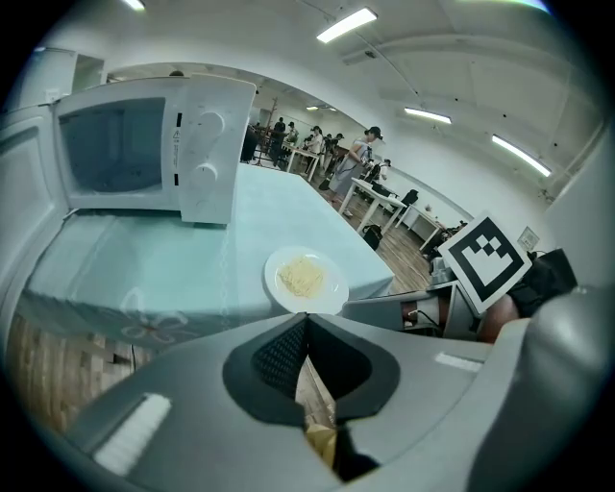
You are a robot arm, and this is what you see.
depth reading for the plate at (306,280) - 24 centimeters.
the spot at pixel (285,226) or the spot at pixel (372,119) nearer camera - The spot at pixel (285,226).
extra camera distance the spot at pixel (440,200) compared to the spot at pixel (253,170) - 245 centimeters.
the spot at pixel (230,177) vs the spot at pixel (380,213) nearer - The spot at pixel (230,177).
